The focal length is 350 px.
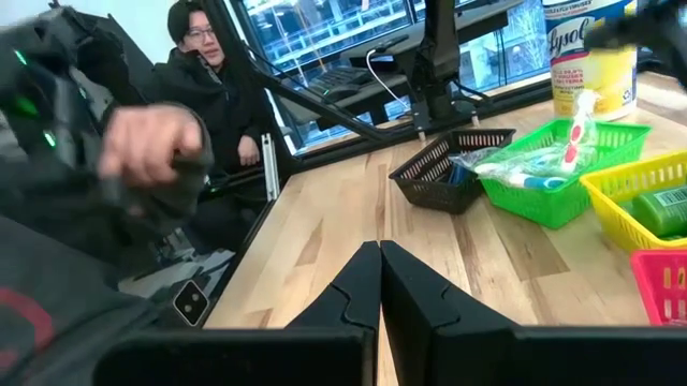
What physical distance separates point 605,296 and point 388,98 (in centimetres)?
89.5

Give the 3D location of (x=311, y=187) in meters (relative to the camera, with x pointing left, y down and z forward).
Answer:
(0.078, -0.017, 0.704)

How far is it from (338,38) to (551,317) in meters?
3.668

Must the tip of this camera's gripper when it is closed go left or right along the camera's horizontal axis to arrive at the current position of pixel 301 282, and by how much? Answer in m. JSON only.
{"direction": "left", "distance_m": 0.072}

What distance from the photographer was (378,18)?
3.433 m

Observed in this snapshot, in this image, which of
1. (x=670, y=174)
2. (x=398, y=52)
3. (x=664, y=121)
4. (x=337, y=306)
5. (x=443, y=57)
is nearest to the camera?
(x=337, y=306)

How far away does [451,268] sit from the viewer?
1.204 ft

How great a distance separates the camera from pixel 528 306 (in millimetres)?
295

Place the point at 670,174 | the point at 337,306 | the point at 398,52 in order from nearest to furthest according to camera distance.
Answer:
the point at 337,306
the point at 670,174
the point at 398,52

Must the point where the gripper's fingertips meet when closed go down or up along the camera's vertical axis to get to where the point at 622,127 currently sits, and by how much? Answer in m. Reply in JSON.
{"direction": "up", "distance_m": 0.094}

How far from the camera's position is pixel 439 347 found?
0.056 meters

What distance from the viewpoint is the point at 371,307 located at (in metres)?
0.065

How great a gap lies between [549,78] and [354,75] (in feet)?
2.035

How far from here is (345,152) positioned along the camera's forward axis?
30.82 inches

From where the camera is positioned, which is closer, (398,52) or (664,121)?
(664,121)

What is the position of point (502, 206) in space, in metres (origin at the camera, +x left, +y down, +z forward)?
(-0.179, 0.013, 0.411)

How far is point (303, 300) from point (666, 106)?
57.4 cm

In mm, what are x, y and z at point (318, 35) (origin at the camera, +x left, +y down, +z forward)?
(328, -1612, 3521)

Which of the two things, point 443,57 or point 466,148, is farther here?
point 443,57

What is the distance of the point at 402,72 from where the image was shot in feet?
3.513

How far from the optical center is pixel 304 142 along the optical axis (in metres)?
0.900

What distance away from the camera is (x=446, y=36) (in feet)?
1.978

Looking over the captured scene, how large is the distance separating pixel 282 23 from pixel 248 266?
3.535 m

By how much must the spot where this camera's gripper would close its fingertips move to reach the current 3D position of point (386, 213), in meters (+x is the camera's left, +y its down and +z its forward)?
(-0.042, 0.008, 0.401)

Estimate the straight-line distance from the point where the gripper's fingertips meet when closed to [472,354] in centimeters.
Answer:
6.5

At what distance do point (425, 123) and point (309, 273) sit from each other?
424 mm

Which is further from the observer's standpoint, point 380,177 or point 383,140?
point 383,140
